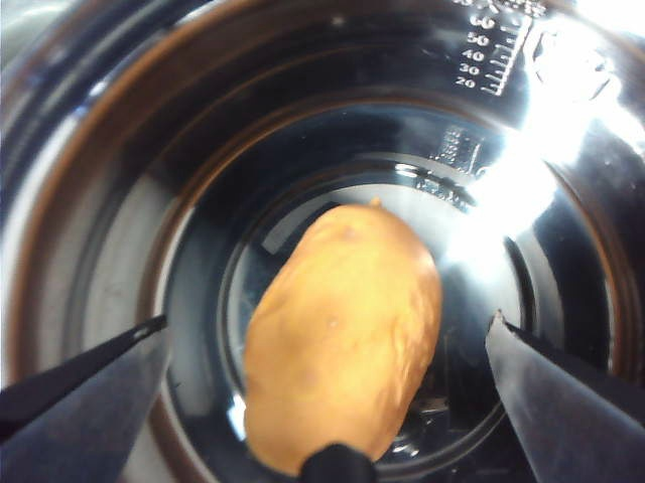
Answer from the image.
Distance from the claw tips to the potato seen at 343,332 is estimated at 0.004 metres.
